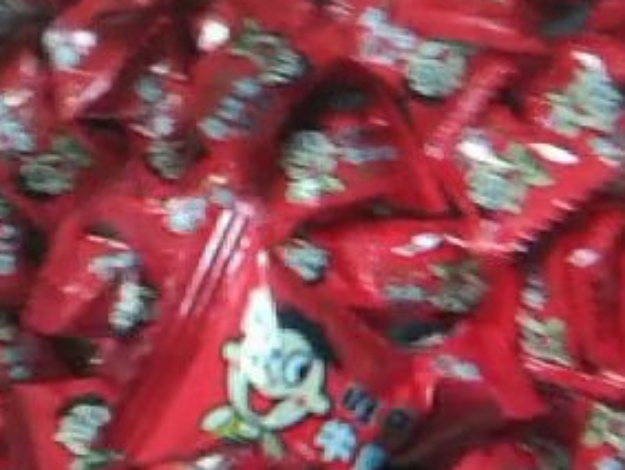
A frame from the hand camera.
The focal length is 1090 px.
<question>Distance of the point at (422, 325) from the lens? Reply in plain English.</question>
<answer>From the viewpoint of this photo, the point at (422, 325) is 220mm away.</answer>
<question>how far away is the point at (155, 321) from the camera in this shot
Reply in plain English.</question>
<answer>In this image, the depth of the point at (155, 321) is roughly 221mm.</answer>
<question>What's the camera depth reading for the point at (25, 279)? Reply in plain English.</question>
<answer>The scene depth at the point at (25, 279) is 226mm.</answer>
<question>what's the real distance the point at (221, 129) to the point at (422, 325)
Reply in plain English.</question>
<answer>The direct distance between the point at (221, 129) and the point at (422, 325) works out to 57mm.</answer>
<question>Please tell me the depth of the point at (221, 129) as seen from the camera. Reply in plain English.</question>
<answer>The depth of the point at (221, 129) is 201mm.</answer>
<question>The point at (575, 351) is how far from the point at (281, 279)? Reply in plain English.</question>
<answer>The point at (281, 279) and the point at (575, 351) sit about 58mm from each other.</answer>
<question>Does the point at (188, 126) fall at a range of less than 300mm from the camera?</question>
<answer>yes</answer>
